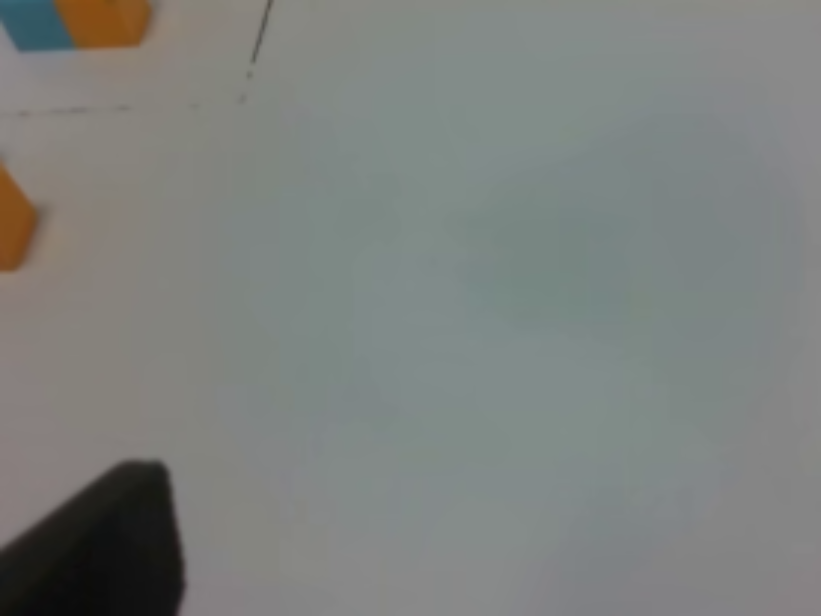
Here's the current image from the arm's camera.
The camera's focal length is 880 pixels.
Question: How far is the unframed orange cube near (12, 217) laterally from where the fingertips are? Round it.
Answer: From here, 0.22 meters left.

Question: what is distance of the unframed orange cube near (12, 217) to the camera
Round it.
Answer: Maybe 0.45 meters.

